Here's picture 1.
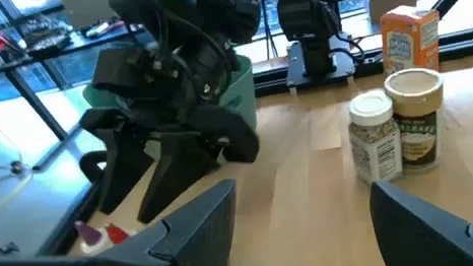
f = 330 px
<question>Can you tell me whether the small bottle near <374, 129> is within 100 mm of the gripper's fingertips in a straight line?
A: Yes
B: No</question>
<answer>B</answer>
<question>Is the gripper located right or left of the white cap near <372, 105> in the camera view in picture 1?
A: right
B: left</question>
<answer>B</answer>
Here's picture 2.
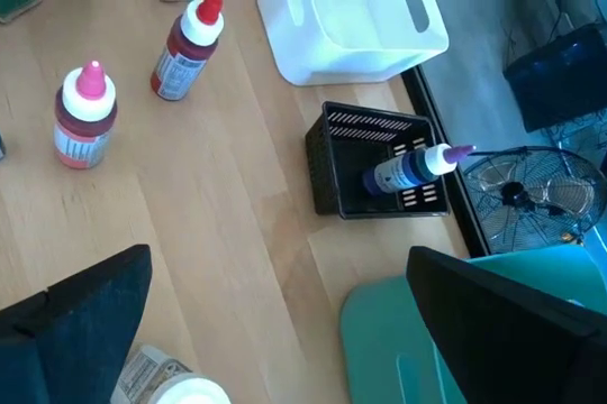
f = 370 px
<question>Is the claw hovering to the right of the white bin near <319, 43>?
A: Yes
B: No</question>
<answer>B</answer>
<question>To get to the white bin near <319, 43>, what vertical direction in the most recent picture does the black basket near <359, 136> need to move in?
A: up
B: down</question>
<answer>A</answer>
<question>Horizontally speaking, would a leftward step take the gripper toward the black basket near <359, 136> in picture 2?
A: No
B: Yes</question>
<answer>A</answer>
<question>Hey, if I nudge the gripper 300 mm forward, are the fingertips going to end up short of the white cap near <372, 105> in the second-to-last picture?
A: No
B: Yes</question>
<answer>A</answer>
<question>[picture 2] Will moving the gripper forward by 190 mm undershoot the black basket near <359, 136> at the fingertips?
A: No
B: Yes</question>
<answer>B</answer>
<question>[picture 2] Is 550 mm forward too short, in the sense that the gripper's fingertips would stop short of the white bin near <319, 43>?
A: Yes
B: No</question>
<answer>B</answer>
